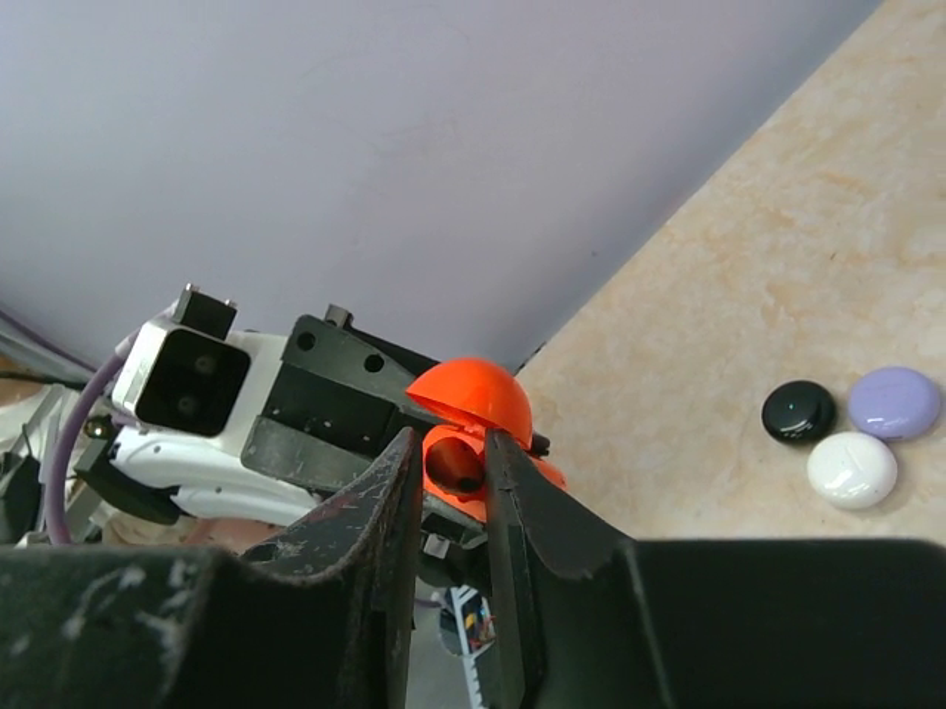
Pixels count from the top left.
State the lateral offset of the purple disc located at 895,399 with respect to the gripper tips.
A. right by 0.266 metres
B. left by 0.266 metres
A.
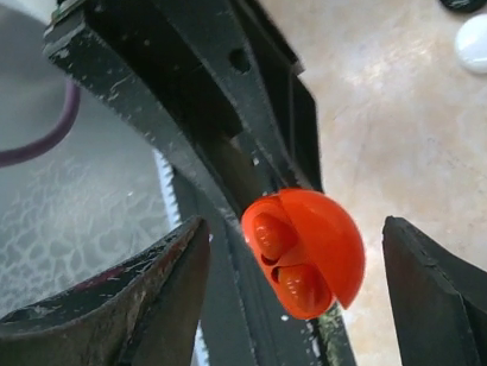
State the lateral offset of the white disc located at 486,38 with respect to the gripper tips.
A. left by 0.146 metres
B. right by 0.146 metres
B.
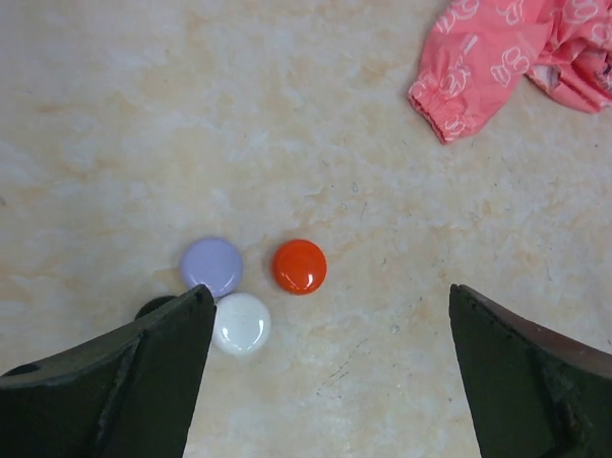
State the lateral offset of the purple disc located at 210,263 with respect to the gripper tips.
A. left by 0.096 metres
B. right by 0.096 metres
A.
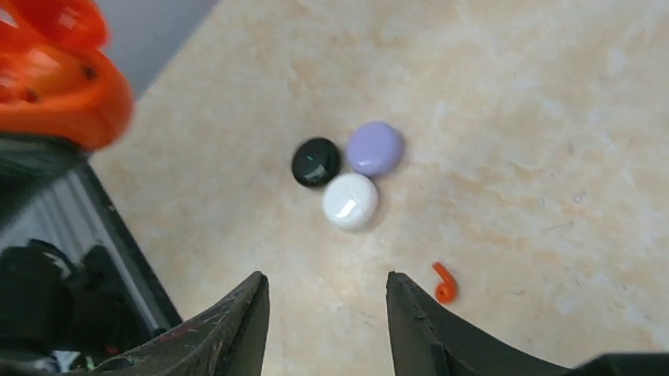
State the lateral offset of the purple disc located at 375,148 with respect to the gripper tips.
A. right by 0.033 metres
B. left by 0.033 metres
A.
